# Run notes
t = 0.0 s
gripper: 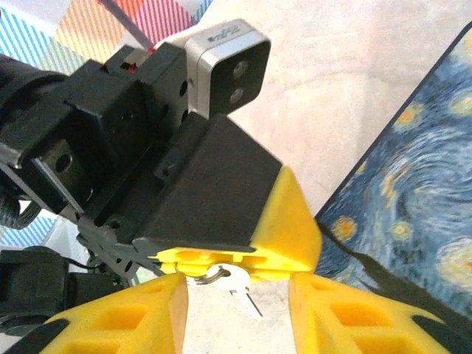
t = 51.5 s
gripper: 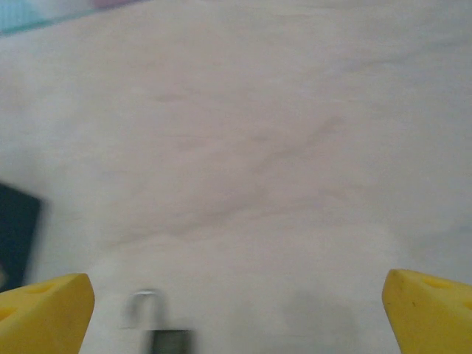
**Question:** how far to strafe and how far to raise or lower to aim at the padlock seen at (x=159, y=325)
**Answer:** Go 5.9 centimetres to the left and 12.9 centimetres down.

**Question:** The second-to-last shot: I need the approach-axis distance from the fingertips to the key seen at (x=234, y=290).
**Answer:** Around 2.4 centimetres to go.

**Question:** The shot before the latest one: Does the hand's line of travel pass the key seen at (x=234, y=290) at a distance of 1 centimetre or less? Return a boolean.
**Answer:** False

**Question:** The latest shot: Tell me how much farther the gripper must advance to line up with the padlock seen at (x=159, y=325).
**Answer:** 8.3 centimetres from the fingertips.

